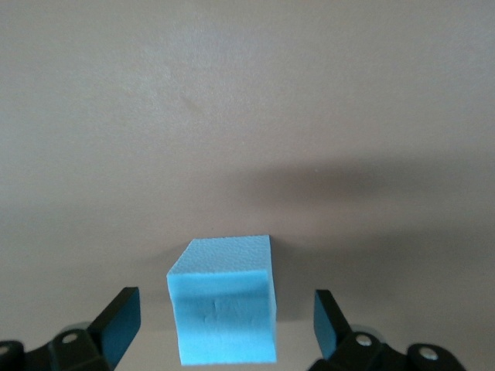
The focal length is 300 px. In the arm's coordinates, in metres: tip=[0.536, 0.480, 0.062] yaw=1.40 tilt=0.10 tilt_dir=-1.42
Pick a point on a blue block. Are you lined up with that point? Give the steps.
Blue block: at (220, 280)
Where the gripper would land: (229, 295)
Offset right in the picture ≈ -0.005 m
Offset up in the picture ≈ 0.009 m
Picture right, in the arm's axes = (cos(yaw), sin(yaw)) = (cos(1.40), sin(1.40)) = (0.170, 0.985)
Picture up, in the arm's axes = (-sin(yaw), cos(yaw)) = (-0.985, 0.170)
Move = offset right · picture right + offset up · picture up = -0.005 · (0.170, 0.985) + 0.009 · (-0.985, 0.170) = (-0.010, -0.003) m
Target = tip + move = (0.536, 0.480) + (-0.010, -0.003) = (0.526, 0.477) m
Distance to move = √((-0.010)² + (-0.003)²) = 0.010 m
Lined up (within 0.02 m)? 0.010 < 0.02, so yes
